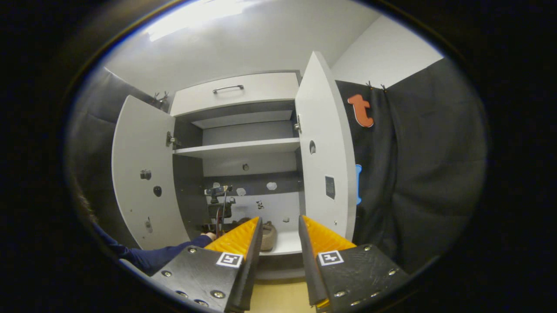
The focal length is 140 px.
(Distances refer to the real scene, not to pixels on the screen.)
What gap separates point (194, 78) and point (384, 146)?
2642 millimetres

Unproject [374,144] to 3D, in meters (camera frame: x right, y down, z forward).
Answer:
(0.663, -0.120, 0.808)

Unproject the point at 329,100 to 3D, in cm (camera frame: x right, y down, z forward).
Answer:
(8.1, -10.7, 19.6)

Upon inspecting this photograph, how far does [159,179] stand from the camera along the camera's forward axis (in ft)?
1.106

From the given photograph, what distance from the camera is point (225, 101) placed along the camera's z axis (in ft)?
1.445

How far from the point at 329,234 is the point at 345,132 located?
148 mm

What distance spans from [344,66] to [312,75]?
206.2 cm

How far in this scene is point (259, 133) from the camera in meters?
0.715

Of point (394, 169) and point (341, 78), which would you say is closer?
point (394, 169)

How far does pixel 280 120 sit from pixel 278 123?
0.026 m

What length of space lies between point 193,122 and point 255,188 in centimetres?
49.6

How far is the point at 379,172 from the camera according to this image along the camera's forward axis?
78.5 cm

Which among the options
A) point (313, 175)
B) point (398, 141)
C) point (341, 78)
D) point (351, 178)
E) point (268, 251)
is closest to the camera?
point (351, 178)

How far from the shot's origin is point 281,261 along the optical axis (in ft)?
1.753

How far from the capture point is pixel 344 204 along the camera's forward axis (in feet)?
0.583

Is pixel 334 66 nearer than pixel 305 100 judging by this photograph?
No

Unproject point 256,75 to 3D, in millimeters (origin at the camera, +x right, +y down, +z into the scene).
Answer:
(-92, -385, 469)

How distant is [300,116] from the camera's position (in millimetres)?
397

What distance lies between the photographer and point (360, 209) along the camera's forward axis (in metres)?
0.808

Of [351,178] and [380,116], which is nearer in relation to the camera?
[351,178]

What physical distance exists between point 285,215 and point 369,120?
0.903m

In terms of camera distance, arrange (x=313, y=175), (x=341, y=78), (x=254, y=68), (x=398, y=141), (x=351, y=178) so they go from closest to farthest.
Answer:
(x=351, y=178), (x=313, y=175), (x=398, y=141), (x=341, y=78), (x=254, y=68)

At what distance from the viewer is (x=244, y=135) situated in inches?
28.01
